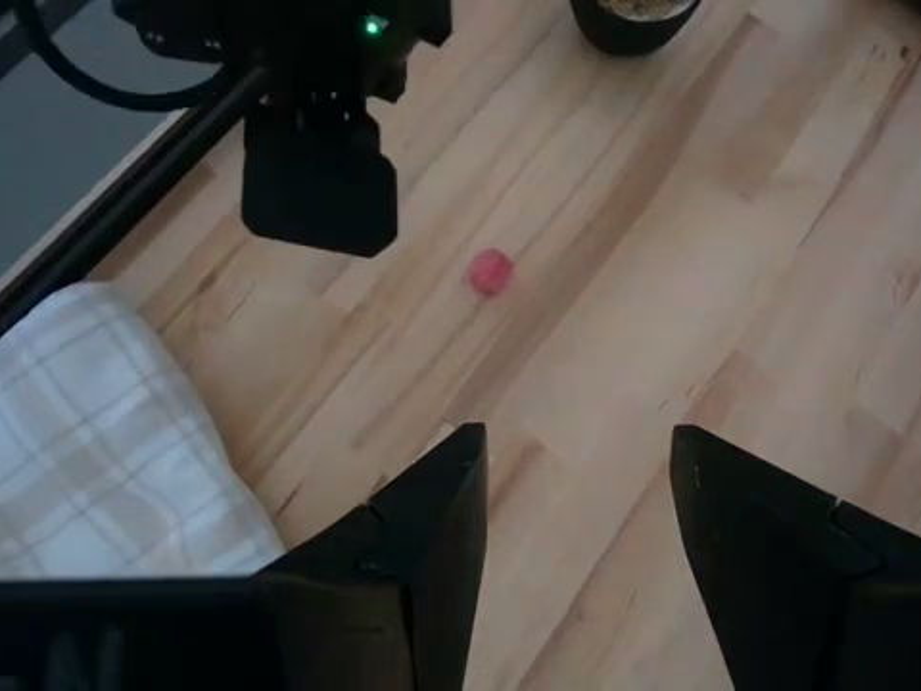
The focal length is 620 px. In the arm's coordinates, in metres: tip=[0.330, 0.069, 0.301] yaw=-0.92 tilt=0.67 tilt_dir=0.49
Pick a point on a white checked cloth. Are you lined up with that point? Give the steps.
White checked cloth: pixel (73, 482)
Where the gripper would land, going straight down: (483, 525)
Gap right in the picture ≈ -0.230 m
Gap up in the picture ≈ 0.020 m
Picture right, in the arm's axes = (cos(yaw), sin(yaw)) = (cos(-0.92), sin(-0.92)) = (0.606, -0.796)
Picture up, in the arm's axes = (-sin(yaw), cos(yaw)) = (0.796, 0.606)
Move = gap right * picture right + gap up * picture up = -0.230 * (0.606, -0.796) + 0.020 * (0.796, 0.606) = (-0.123, 0.195) m
New position = tip + move = (0.330, 0.069) + (-0.123, 0.195) = (0.207, 0.264) m
Length of the move = sqrt((-0.123)^2 + 0.195^2) = 0.231 m
Lined up (within 0.02 m)? 0.231 >= 0.02, so no
